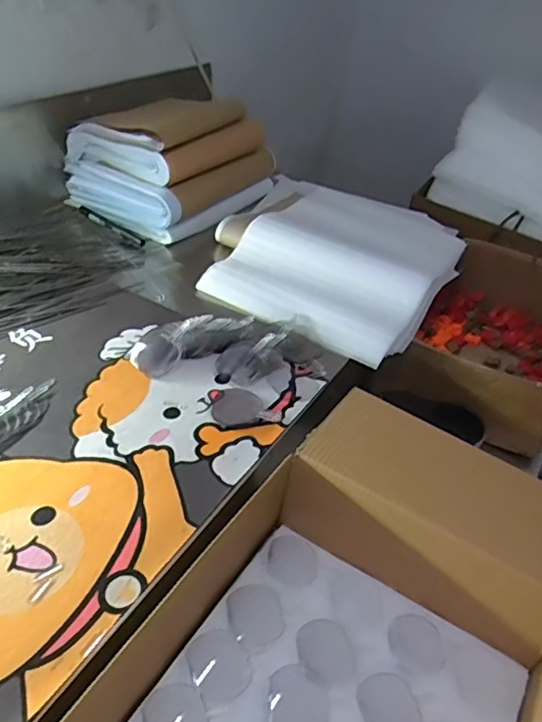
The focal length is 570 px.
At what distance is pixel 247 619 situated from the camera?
0.564m

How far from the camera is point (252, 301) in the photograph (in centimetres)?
86.4

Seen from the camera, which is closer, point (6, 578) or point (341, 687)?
point (6, 578)

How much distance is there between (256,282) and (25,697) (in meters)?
0.633

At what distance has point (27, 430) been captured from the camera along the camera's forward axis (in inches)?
24.08

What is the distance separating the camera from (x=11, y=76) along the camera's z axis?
0.934 metres

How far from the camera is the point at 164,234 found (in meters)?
0.976

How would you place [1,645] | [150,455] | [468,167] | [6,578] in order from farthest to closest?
[468,167], [150,455], [6,578], [1,645]

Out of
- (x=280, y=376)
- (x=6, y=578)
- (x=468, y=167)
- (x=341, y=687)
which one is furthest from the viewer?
(x=468, y=167)

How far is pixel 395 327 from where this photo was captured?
0.819 m

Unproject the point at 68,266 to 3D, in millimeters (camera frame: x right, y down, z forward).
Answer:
(-298, -137, 857)

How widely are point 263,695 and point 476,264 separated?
950 mm

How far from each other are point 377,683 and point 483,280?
2.929 ft

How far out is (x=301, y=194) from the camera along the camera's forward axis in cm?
119.3

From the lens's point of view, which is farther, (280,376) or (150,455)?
(280,376)

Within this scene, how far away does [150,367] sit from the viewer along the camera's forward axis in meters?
0.722

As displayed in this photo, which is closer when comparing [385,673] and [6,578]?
[6,578]

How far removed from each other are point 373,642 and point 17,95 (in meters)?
0.956

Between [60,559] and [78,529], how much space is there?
1.33 inches

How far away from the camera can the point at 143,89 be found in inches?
43.11

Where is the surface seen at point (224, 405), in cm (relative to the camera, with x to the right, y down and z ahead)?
(-5.4, 5.5, 67.2)

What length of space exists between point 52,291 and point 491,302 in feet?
2.903

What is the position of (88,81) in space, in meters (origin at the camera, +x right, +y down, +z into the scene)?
(-0.317, -0.485, 1.040)
